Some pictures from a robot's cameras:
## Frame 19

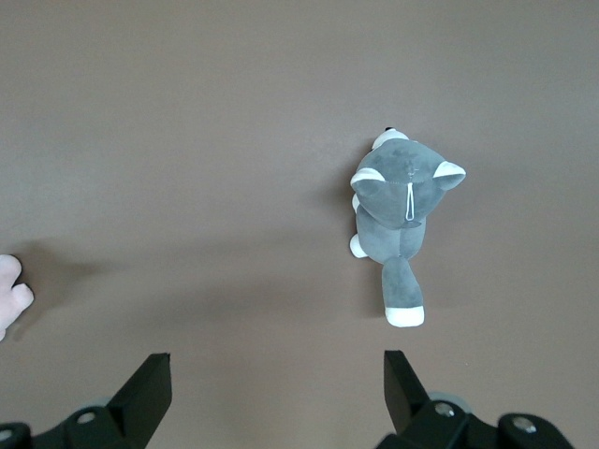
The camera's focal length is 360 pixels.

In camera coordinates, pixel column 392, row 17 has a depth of 56.0 cm.
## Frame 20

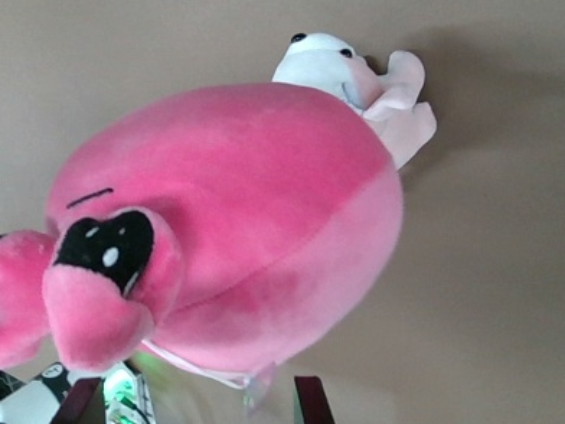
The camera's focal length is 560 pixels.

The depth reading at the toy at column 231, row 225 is 19.1 cm.
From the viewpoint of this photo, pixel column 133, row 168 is 19.5 cm away.
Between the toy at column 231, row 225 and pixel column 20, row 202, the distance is 103.7 cm.
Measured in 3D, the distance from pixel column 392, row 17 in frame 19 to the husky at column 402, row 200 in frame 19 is 31.8 cm.
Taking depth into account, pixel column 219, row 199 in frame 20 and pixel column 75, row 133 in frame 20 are 79.8 cm apart.
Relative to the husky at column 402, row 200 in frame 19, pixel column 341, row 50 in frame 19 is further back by 12.3 cm.
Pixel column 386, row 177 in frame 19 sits 43.6 cm from the camera.
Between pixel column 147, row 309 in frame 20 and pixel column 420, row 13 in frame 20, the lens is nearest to pixel column 147, row 309 in frame 20.
